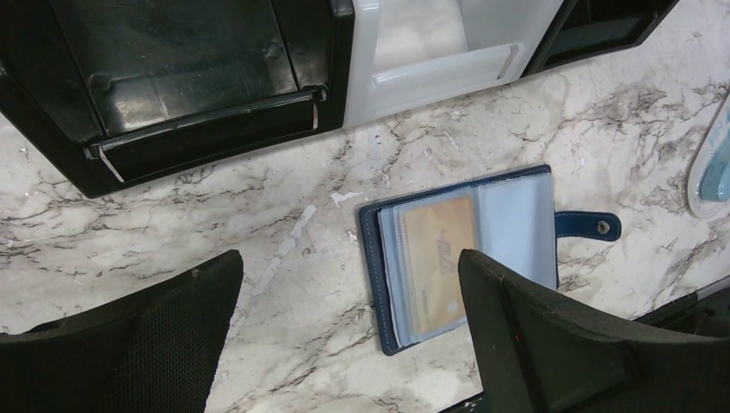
(1) If I wanted my jaws lined up with the gold credit card @ 439,223, how far would I slide sideways, in cm? Answer in JSON. Positive means left.
Solution: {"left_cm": -5.5}
(2) How far forward along the gripper's pointing direction does the gold credit card @ 439,223 sit relative to the gripper's fingertips, in cm? Answer in JSON.
Solution: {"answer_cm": 7.1}
